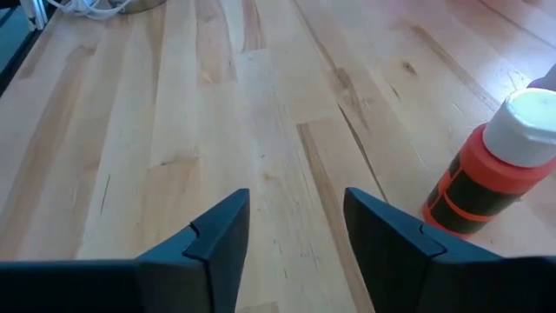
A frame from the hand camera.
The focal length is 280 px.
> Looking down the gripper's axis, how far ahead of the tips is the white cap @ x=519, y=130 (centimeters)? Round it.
The white cap @ x=519, y=130 is 1 centimeter ahead.
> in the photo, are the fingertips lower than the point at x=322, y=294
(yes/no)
No.
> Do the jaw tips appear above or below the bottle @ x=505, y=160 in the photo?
The jaw tips appear below the bottle @ x=505, y=160 in the photo.
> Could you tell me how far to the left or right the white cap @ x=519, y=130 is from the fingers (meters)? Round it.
About 0.08 meters right, I think.
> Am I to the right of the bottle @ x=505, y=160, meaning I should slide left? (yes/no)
No
